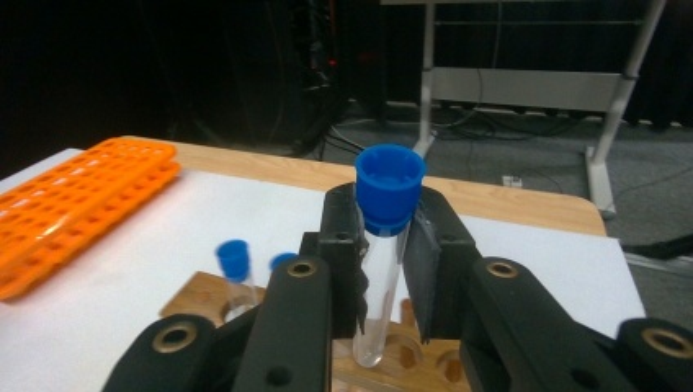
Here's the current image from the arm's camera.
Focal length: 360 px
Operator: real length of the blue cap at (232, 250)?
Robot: 2 centimetres
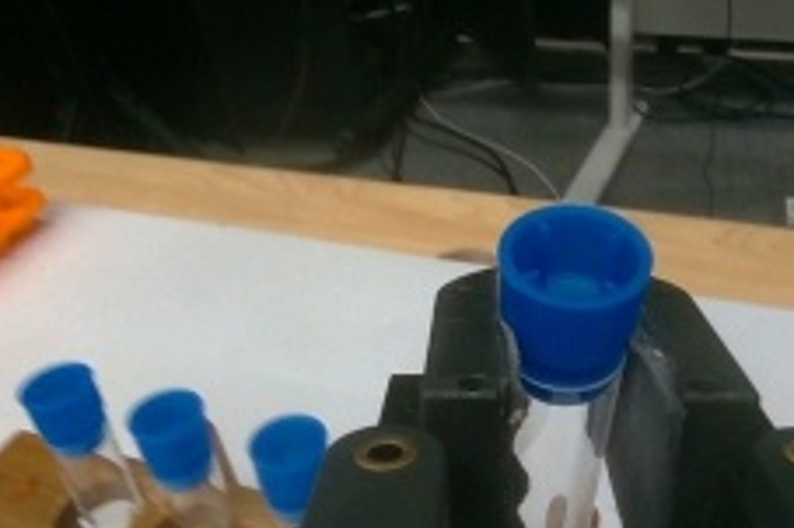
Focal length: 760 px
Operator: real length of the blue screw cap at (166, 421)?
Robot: 2 centimetres
